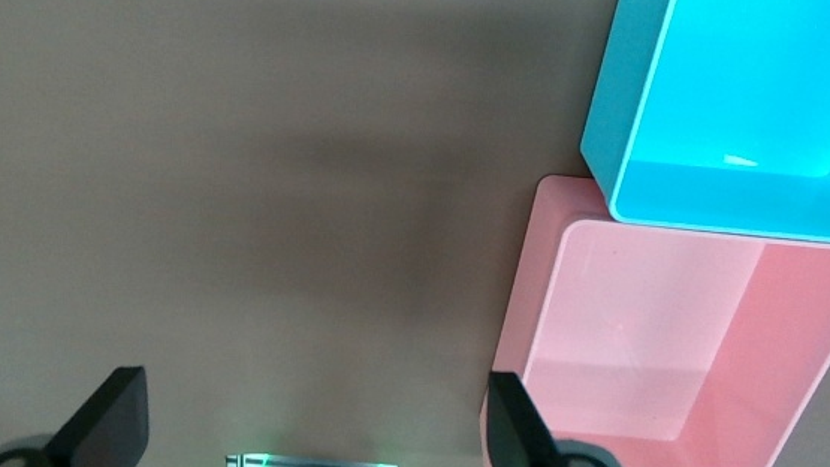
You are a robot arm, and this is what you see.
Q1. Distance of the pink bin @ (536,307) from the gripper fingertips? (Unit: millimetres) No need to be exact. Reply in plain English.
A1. About 343 mm from the pink bin @ (536,307).

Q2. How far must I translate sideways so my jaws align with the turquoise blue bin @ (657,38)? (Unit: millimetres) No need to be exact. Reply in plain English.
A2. 199 mm to the right or so.

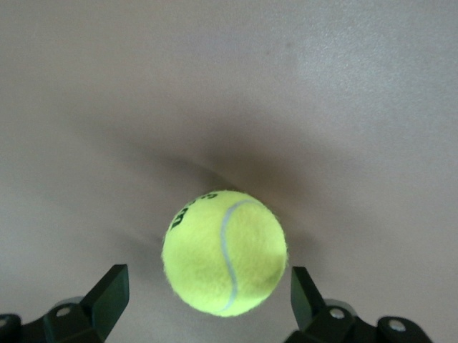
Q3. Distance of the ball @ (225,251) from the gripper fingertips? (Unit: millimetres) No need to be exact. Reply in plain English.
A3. About 43 mm from the ball @ (225,251).

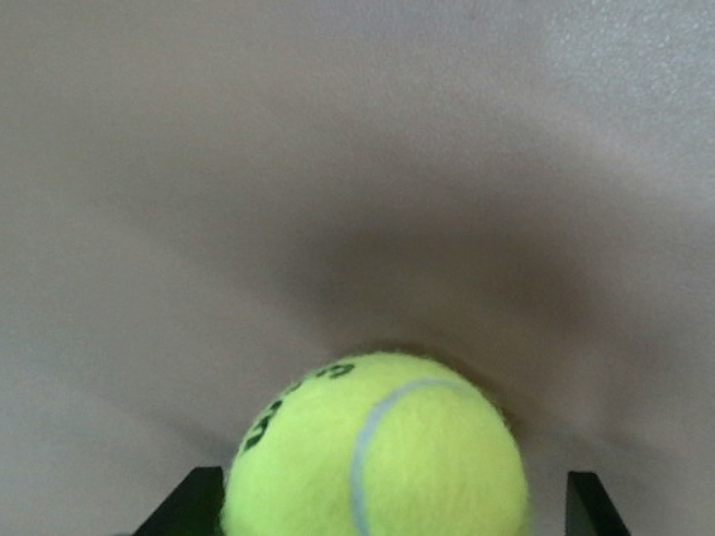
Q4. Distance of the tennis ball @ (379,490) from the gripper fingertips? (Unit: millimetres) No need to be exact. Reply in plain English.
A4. About 59 mm from the tennis ball @ (379,490).

